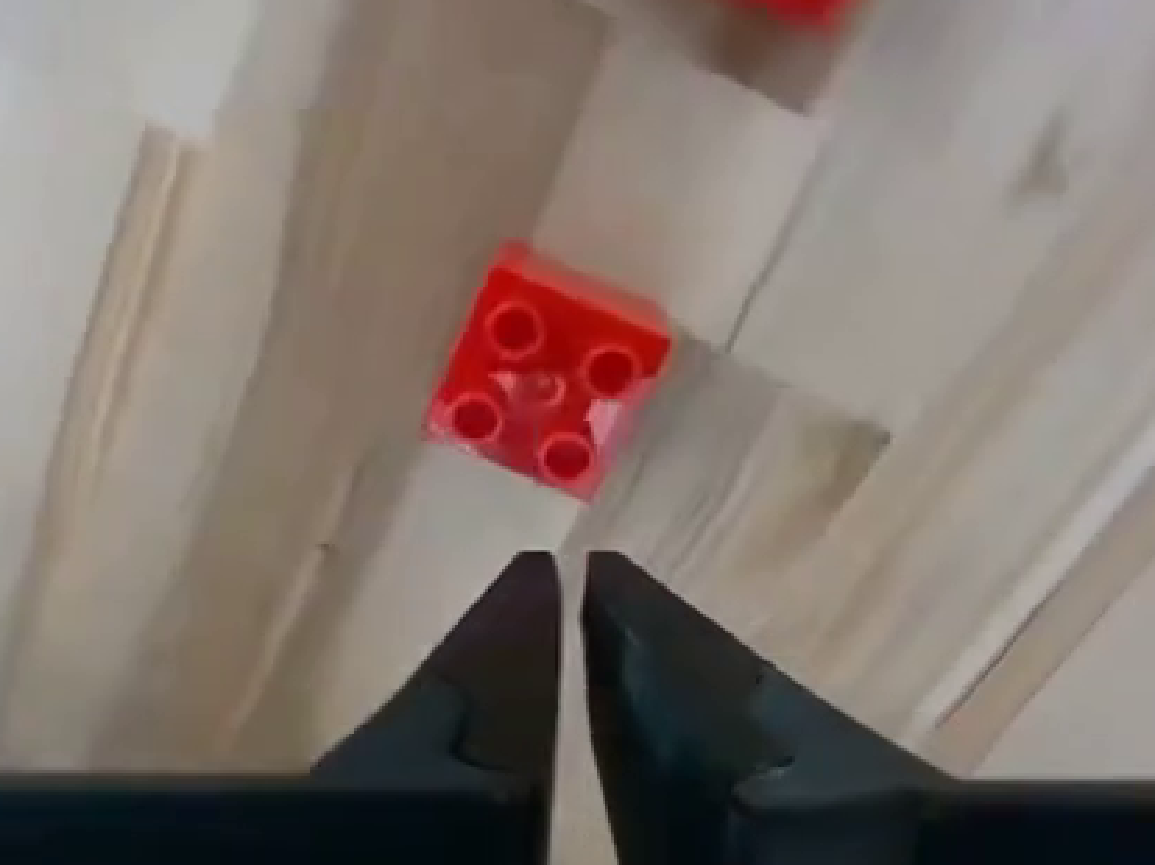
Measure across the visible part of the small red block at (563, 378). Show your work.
Real span ≈ 3.0 cm
Edge pixels: (460, 330), (629, 410)
Span in pixels = √((629 - 460)² + (410 - 330)²) = 187 px
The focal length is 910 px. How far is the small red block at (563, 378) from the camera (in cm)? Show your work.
Depth = focal length × real span / span in pixels = 910 × 3.0 / 187 = 14.6 cm
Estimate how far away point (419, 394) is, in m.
0.170
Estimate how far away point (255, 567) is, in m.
0.189
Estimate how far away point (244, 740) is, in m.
0.207
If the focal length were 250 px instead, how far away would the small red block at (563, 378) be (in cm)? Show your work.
Depth = focal length × real span / span in pixels = 250 × 3.0 / 187 = 4.0 cm
